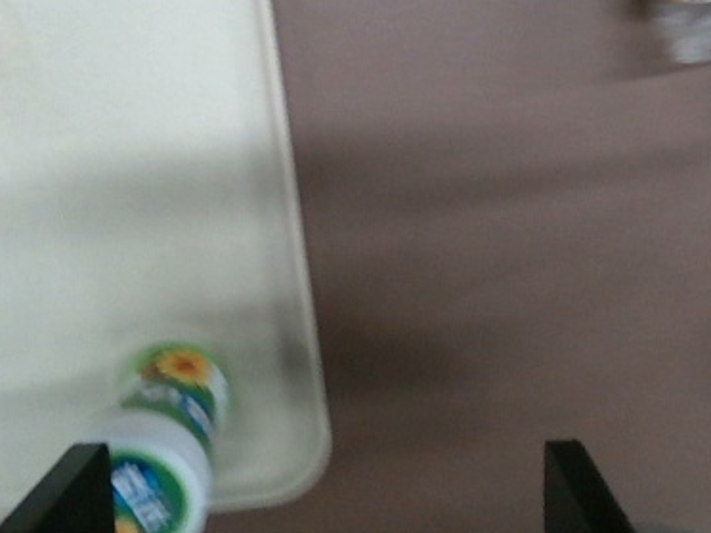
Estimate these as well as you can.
In the wrist image, what vertical offset does the gum at pixel (159, 472) have from the end effector's pointing axis?
A. down 6 cm
B. up 6 cm
Answer: A. down 6 cm
Sideways adjustment for the gum at pixel (159, 472)?
A. left 7 cm
B. right 7 cm
Answer: A. left 7 cm
